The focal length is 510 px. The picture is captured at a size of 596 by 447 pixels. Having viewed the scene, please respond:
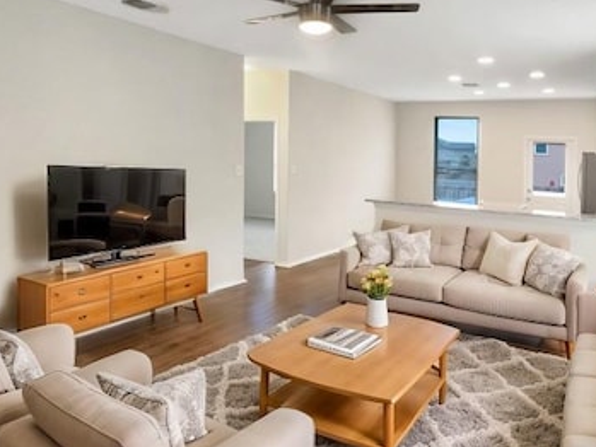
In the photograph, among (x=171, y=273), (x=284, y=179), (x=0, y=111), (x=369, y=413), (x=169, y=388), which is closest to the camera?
(x=169, y=388)

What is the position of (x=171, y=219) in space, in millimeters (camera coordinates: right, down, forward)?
(-1124, -41, 4768)

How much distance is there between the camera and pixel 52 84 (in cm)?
407

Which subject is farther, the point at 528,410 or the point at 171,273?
the point at 171,273

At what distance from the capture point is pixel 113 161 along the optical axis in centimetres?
459

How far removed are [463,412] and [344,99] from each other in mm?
6025

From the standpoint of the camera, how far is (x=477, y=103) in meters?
9.33

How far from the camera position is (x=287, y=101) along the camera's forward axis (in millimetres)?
6727

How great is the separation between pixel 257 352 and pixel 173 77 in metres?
3.22

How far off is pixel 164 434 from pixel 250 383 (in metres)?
1.84

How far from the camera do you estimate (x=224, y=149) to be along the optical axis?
567 centimetres

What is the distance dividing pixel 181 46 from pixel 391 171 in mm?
5929

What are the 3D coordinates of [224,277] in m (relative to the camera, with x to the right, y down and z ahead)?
(-0.79, 0.60, 5.82)

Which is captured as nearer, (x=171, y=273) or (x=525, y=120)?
(x=171, y=273)

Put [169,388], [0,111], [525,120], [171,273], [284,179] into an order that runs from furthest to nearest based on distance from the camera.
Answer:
[525,120] → [284,179] → [171,273] → [0,111] → [169,388]

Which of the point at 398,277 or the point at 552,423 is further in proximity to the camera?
the point at 398,277

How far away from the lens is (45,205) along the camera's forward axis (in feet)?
13.6

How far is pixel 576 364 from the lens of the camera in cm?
257

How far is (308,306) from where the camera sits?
16.7 ft

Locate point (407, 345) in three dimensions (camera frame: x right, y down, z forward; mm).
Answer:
(637, 700, 2882)

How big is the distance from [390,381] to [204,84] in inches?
154

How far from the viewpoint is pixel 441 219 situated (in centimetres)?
521

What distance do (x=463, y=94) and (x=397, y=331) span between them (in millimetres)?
6545
